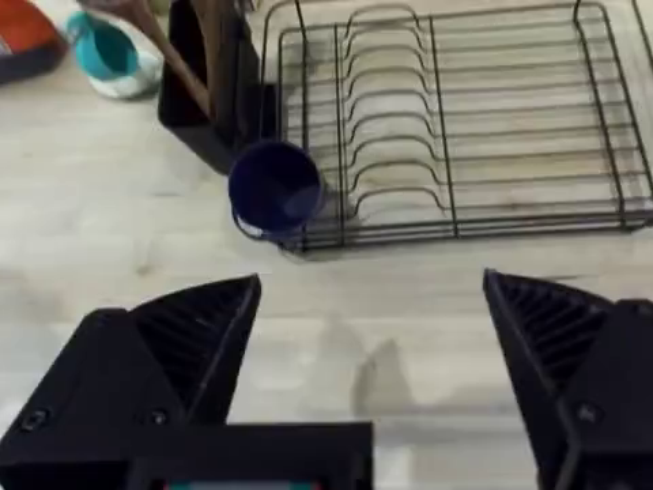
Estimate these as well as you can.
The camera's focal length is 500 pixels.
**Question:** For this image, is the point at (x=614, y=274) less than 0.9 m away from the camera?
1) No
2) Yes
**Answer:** 2)

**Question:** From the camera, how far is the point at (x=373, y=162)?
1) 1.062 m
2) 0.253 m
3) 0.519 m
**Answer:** 3)

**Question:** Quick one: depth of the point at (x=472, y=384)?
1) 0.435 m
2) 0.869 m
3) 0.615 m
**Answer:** 1)

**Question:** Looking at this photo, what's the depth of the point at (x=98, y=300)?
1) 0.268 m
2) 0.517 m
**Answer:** 2)

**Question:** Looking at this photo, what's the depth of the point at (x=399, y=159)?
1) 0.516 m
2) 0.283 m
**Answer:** 1)

